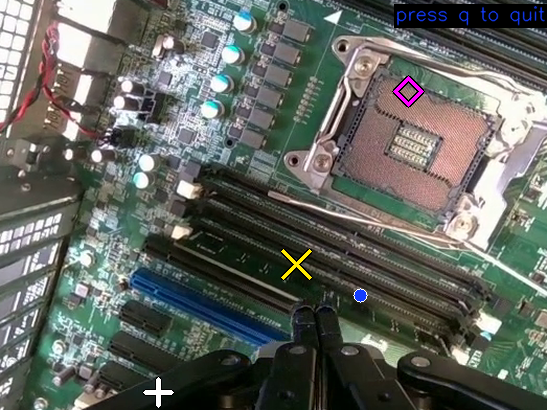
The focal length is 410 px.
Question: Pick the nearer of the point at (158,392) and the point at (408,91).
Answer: the point at (158,392)

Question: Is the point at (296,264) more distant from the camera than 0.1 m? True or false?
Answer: true

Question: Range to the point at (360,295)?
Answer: 0.20 m

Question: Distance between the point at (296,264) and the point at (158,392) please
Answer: 0.12 m

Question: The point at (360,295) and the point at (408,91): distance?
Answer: 0.10 m

